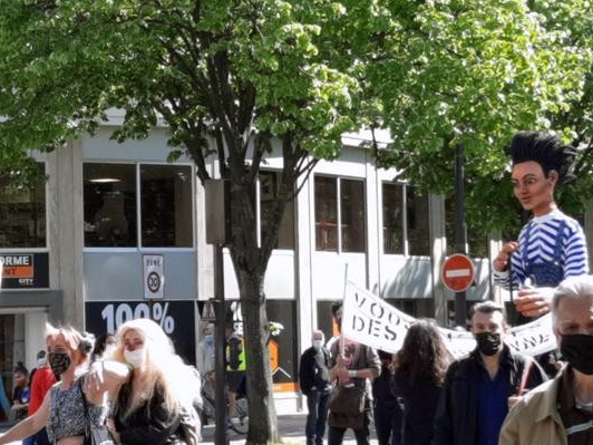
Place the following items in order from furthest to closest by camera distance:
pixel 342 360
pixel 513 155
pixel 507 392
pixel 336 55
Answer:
1. pixel 336 55
2. pixel 342 360
3. pixel 507 392
4. pixel 513 155

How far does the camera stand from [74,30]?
22630 mm

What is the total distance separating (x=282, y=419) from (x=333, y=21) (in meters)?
14.2

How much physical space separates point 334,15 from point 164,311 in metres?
14.6

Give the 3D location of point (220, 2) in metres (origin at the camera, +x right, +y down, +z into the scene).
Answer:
(-1.05, -3.01, 22.14)

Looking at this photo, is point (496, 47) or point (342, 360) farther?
point (496, 47)

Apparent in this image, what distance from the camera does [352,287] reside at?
1222 cm

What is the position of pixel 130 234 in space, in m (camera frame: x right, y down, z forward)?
(-3.66, 0.27, 35.76)

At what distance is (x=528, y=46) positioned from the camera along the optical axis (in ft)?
78.7

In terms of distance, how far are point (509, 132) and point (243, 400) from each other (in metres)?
9.70

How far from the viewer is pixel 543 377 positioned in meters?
7.93

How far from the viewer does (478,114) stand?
77.2 ft

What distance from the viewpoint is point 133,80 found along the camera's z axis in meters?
25.0

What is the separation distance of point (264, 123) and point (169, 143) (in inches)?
152

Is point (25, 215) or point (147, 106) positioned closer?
point (147, 106)

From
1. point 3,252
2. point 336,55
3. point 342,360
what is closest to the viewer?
point 342,360

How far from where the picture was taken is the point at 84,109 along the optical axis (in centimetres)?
2812

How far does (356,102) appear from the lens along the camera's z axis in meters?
23.0

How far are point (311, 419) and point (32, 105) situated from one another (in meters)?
6.21

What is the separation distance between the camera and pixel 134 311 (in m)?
35.2

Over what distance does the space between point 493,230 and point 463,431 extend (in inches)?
1124

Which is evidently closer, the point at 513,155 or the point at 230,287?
the point at 513,155

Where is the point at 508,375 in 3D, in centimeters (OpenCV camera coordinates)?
(108, 77, 826)
